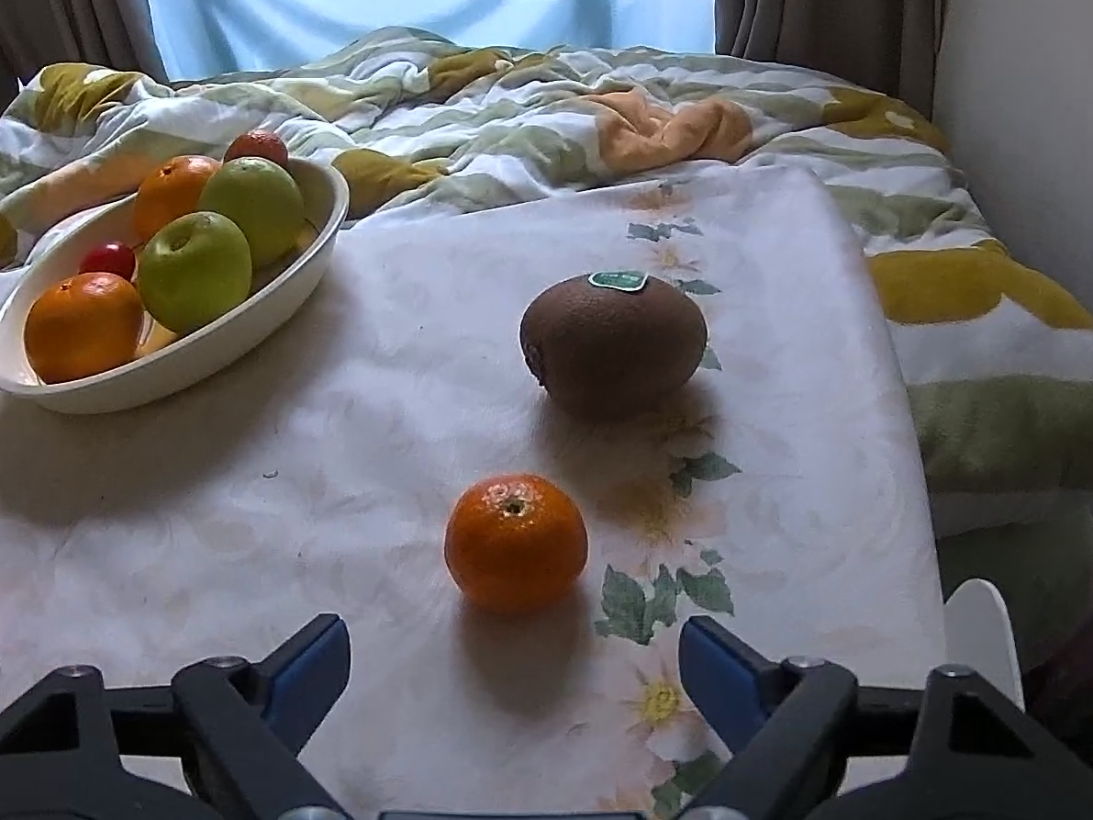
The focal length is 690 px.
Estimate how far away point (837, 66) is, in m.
1.059
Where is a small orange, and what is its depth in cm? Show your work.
Pixel: (517, 544)
Edges: (443, 544), (587, 544)
Size in pixels = 587 - 443 = 144 px
Real size ≈ 3.7 cm
Depth = focal length · real size / size in pixels = 690 · 3.7 / 144 = 17.7 cm
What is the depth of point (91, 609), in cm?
19.5
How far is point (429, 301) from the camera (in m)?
0.282
